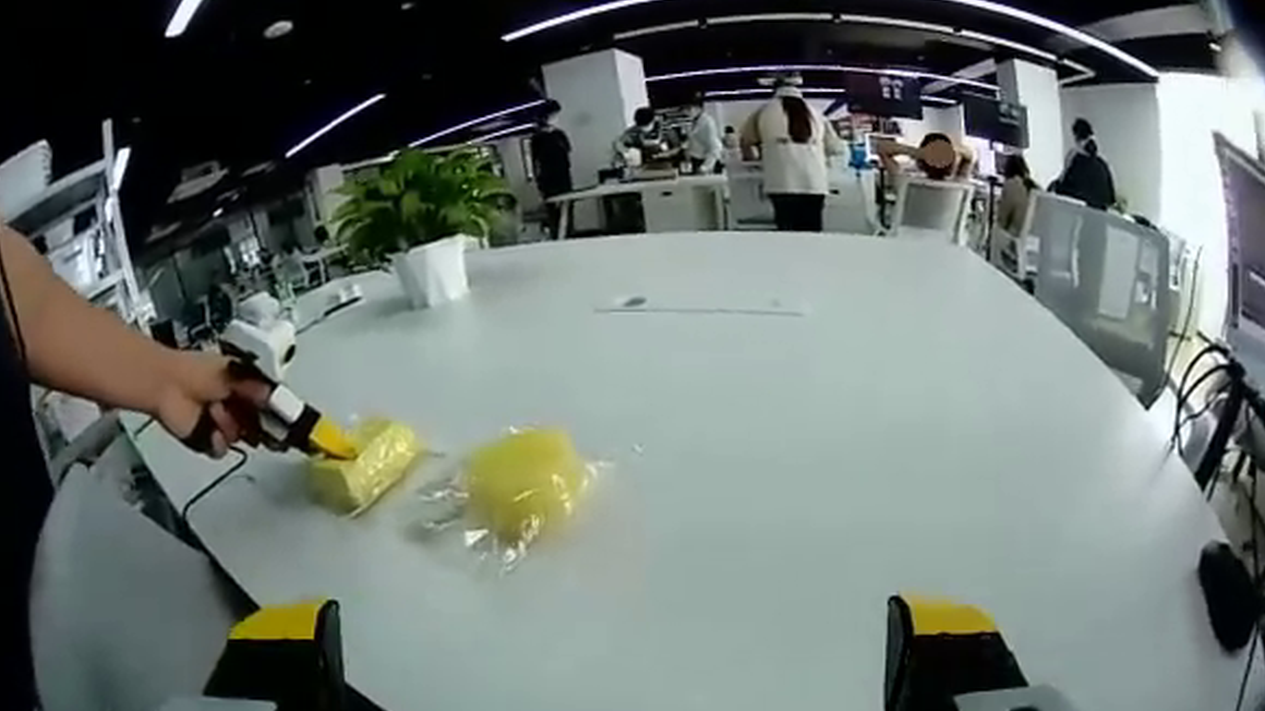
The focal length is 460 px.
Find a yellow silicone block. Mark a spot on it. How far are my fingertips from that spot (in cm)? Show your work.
Where the fingertips would meet: at (652, 592), depth ≈ 12.8 cm
Yellow silicone block: at (526, 483), depth ≈ 28.5 cm
Forward = object depth - fingertip depth = 28.5 - 12.8 = 15.7 cm
Right of the fingertips ≈ -6.7 cm
Down from the fingertips ≈ -0.6 cm
Distance = √(forward² + right² + down²) = √(15.7² + (-6.7)² + (-0.6)²) = 17.1 cm
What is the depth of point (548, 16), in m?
3.083
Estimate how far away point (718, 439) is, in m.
0.354
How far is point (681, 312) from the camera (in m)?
0.615
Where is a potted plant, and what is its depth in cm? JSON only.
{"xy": [408, 217], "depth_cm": 71.5}
